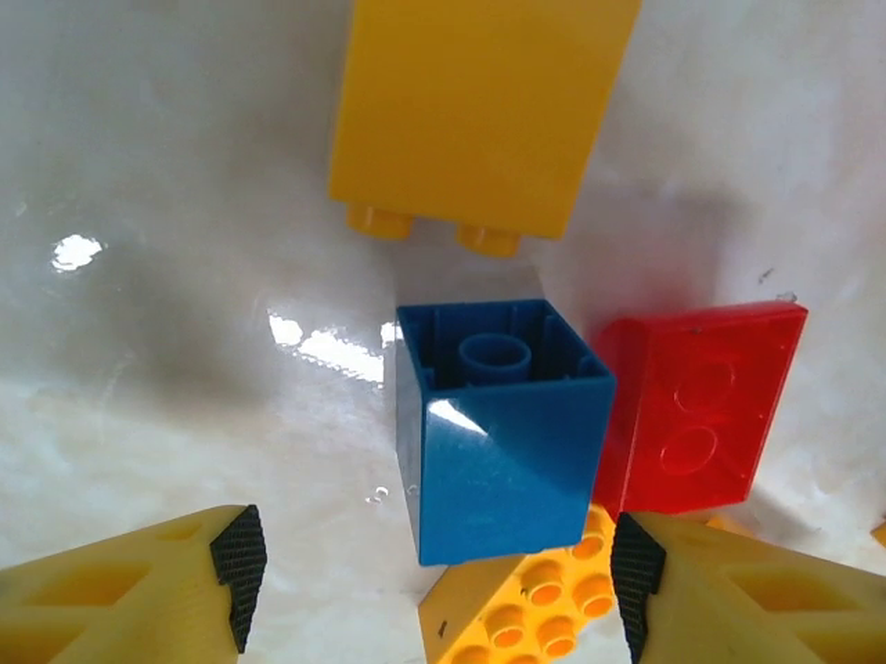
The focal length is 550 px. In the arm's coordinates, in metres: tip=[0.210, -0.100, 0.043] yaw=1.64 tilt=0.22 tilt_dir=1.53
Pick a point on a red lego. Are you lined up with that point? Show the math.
Red lego: pixel (699, 408)
Where the gripper would land: (437, 530)
Offset right in the image ≈ 0.054 m
Offset up in the image ≈ 0.013 m
Image right, in the arm's axes = (cos(yaw), sin(yaw)) = (cos(1.64), sin(1.64)) = (-0.069, 0.998)
Image up, in the arm's axes = (-sin(yaw), cos(yaw)) = (-0.998, -0.069)
Move = offset right × image right + offset up × image up = 0.054 × (-0.069, 0.998) + 0.013 × (-0.998, -0.069) = (-0.017, 0.053) m
New position = tip + move = (0.210, -0.100) + (-0.017, 0.053) = (0.193, -0.047) m
Length of the move = √((-0.017)² + 0.053²) = 0.056 m
Lined up (within 0.02 m)? 0.056 ≥ 0.02, so no
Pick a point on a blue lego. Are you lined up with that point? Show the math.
Blue lego: pixel (499, 429)
Where the gripper would land: (437, 530)
Offset right in the image ≈ 0.010 m
Offset up in the image ≈ 0.021 m
Image right, in the arm's axes = (cos(yaw), sin(yaw)) = (cos(1.64), sin(1.64)) = (-0.069, 0.998)
Image up, in the arm's axes = (-sin(yaw), cos(yaw)) = (-0.998, -0.069)
Move = offset right × image right + offset up × image up = 0.010 × (-0.069, 0.998) + 0.021 × (-0.998, -0.069) = (-0.022, 0.009) m
New position = tip + move = (0.210, -0.100) + (-0.022, 0.009) = (0.188, -0.091) m
Length of the move = √((-0.022)² + 0.009²) = 0.024 m
Lined up (within 0.02 m)? 0.024 ≥ 0.02, so no
